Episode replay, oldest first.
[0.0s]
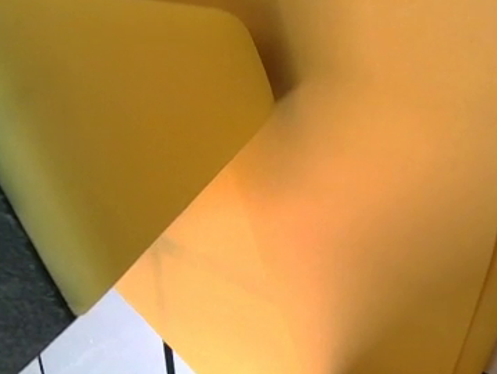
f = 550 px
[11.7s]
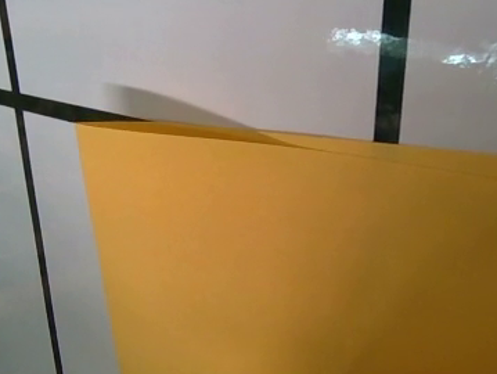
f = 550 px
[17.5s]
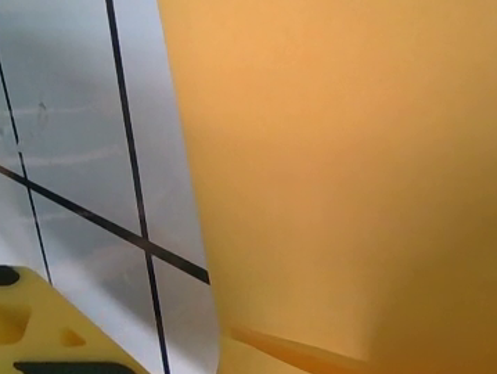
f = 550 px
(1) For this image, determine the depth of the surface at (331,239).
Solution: 0.097m, roughly.
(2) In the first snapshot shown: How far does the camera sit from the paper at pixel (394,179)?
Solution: Roughly 0.072m.
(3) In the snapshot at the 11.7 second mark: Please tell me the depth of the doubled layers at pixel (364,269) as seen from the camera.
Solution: Roughly 0.080m.
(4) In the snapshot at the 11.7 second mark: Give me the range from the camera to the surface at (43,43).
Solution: That's 0.126m.
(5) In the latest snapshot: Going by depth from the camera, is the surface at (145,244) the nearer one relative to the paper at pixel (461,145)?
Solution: no
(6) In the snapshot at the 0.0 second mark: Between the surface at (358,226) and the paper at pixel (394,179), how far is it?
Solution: That's roughly 0.010m.
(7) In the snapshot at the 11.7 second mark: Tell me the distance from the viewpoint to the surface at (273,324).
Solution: That's 0.096m.
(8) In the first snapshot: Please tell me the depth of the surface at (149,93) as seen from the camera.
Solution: About 0.065m.
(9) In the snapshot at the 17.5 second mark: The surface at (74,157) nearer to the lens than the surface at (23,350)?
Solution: no
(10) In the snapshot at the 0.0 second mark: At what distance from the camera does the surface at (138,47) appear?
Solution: I'd say 0.065m.
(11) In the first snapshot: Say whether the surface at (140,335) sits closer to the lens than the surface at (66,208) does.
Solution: no
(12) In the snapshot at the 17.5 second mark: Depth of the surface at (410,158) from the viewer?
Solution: Somewhere near 0.079m.
